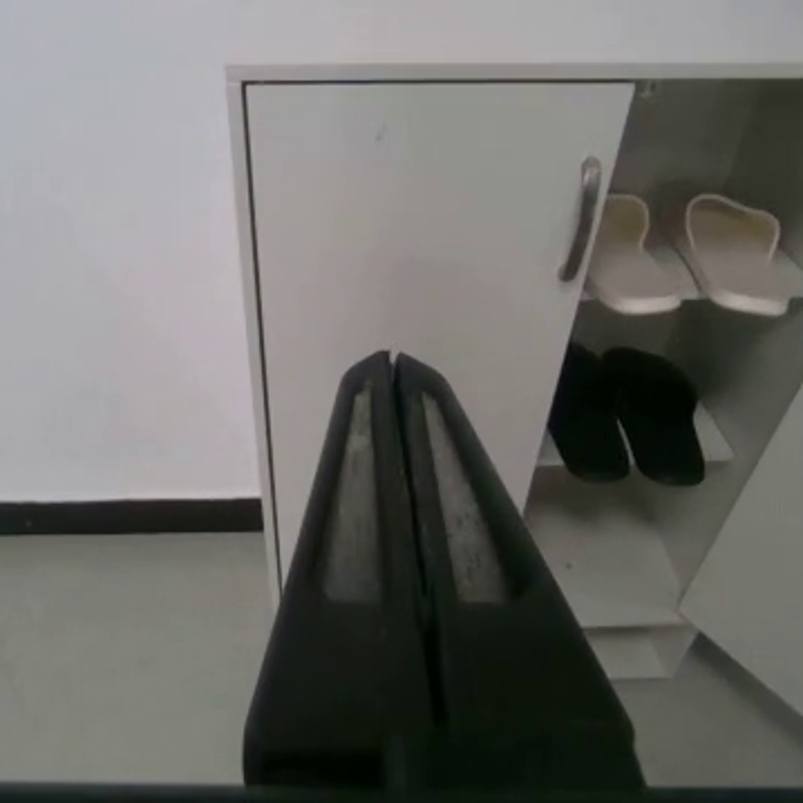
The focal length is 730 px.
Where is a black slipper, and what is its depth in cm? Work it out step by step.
Location: (656, 399)
Opposite edges: (623, 426), (696, 404)
Span in the image = sqrt((696 - 623)^2 + (426 - 404)^2) = 76 px
Physical span ≈ 10.1 cm
Depth = focal length * physical span / span in the image = 730 * 10.1 / 76 = 97.0 cm
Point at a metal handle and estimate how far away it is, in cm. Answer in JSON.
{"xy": [591, 175], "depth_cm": 55.1}
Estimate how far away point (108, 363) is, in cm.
103.9
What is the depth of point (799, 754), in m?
1.015
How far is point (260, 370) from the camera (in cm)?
65.2
